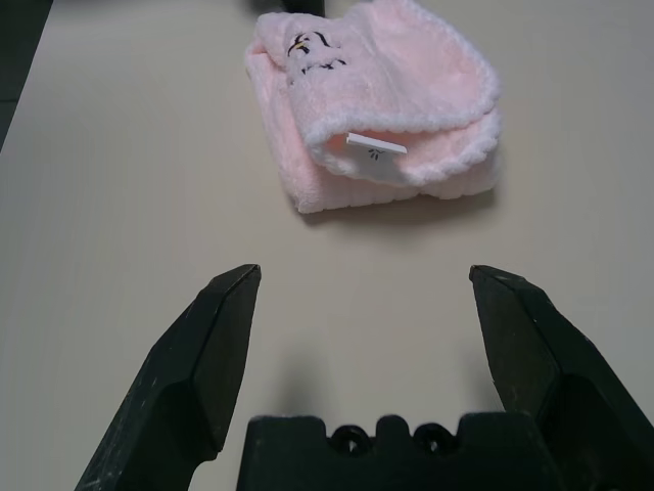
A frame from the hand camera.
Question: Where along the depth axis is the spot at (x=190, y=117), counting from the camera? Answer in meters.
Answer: 0.236 m

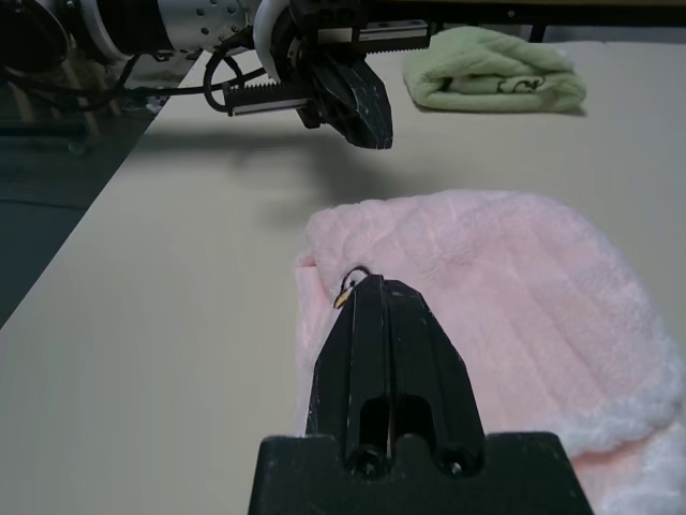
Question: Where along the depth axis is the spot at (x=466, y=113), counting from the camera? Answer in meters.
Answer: 0.420 m

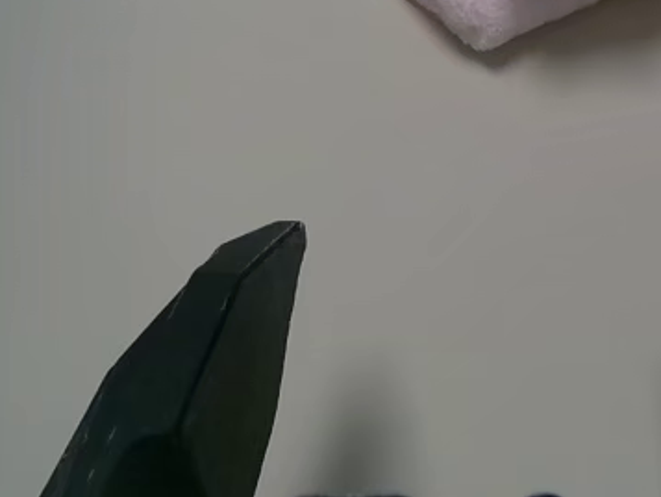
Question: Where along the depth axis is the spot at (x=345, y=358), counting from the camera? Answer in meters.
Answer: 0.165 m

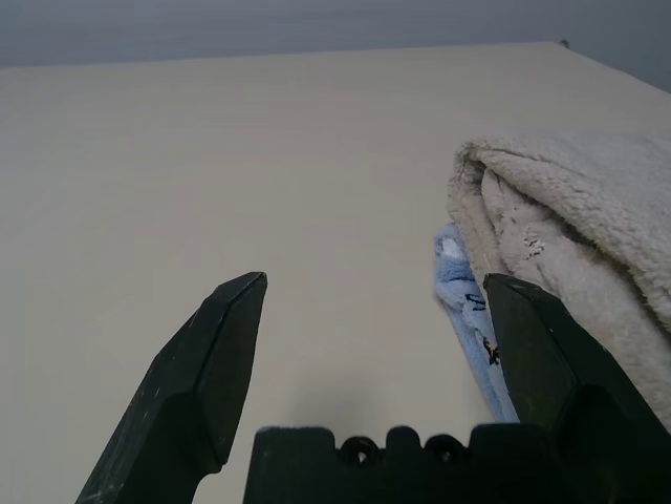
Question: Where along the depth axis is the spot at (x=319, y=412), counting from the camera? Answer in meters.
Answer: 0.175 m

